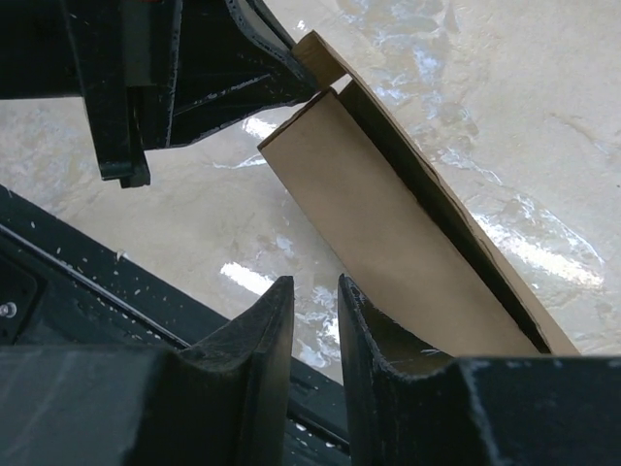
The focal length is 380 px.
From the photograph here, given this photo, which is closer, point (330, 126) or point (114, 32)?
point (114, 32)

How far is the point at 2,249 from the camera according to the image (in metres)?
0.343

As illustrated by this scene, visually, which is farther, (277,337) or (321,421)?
(321,421)

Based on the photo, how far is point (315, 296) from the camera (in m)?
0.285

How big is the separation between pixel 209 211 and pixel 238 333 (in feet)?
0.770

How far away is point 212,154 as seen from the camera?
31.1 centimetres

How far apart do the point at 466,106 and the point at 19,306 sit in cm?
40.1

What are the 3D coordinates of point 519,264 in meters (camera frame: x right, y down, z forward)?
(0.137, 0.017, 0.257)

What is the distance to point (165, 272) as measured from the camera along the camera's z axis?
31.2 cm

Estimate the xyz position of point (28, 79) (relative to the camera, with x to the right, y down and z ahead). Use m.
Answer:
(-0.078, -0.043, 0.101)

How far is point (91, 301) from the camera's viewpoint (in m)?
0.323

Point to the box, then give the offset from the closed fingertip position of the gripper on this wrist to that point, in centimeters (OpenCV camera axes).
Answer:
(388,233), offset (3.6, -2.1, 4.0)

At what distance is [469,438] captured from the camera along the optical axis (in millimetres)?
34

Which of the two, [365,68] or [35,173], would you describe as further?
[35,173]

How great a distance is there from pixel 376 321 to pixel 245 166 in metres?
0.234

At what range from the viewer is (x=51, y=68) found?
0.101m

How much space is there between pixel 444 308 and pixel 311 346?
5.01 inches

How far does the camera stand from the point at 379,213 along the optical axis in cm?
19.0
